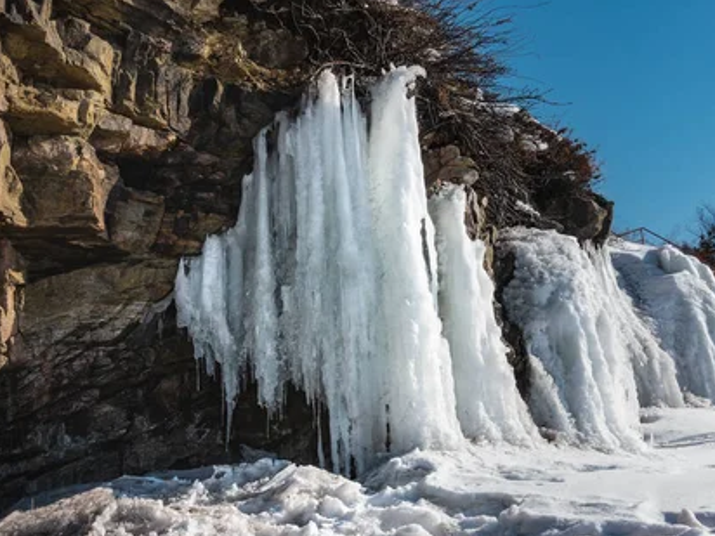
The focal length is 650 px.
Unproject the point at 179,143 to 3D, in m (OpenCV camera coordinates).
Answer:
(-1.63, -1.15, 6.01)

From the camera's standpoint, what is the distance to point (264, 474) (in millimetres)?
5357

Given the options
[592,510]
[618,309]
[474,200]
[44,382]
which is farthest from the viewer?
[618,309]

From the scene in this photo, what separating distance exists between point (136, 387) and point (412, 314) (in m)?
2.78

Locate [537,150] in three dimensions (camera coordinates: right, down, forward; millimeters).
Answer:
(2764, -1816, 10141)

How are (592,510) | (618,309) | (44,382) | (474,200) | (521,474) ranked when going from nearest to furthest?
(592,510) < (521,474) < (44,382) < (474,200) < (618,309)

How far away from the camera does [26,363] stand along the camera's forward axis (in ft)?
19.0

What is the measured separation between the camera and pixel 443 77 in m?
7.85

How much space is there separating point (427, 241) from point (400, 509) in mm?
3194

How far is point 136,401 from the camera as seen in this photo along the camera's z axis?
632cm

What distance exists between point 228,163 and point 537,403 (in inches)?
166

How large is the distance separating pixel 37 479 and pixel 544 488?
449 centimetres

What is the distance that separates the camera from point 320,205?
20.6 feet

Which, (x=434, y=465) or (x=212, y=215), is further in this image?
(x=212, y=215)

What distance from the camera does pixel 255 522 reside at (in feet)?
13.2

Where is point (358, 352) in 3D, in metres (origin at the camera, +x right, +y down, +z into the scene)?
(0.01, 0.78, 5.99)

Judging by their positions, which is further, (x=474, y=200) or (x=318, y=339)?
(x=474, y=200)

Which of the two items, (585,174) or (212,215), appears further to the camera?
(585,174)

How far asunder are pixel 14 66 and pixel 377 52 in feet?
11.9

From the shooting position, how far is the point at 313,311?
20.2 feet

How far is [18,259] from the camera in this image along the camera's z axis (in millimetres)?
5677

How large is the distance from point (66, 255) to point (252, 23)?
2.97m

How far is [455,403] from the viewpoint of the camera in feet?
20.9
